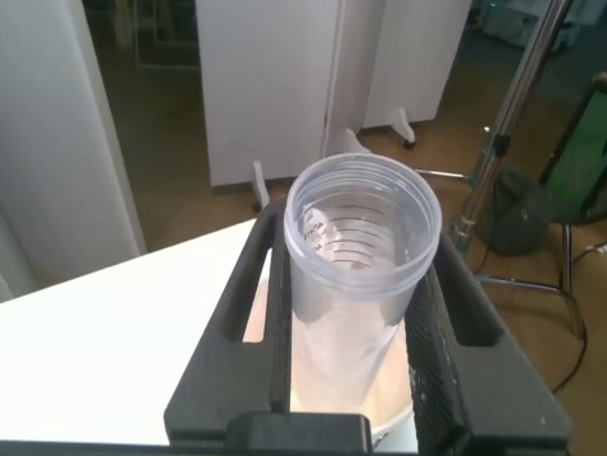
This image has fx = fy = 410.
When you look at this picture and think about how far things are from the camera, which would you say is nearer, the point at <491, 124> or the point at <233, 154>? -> point at <233, 154>
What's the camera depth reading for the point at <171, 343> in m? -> 0.24
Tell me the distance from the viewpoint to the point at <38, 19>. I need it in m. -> 0.64
